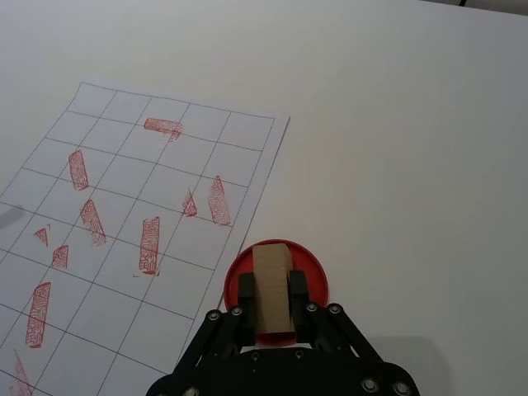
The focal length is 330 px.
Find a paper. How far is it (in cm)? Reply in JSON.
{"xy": [127, 210], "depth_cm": 24.4}
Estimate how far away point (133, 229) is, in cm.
23.7
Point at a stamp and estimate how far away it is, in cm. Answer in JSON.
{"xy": [41, 294], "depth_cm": 22.2}
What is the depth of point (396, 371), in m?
0.106
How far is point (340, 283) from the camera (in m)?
0.206
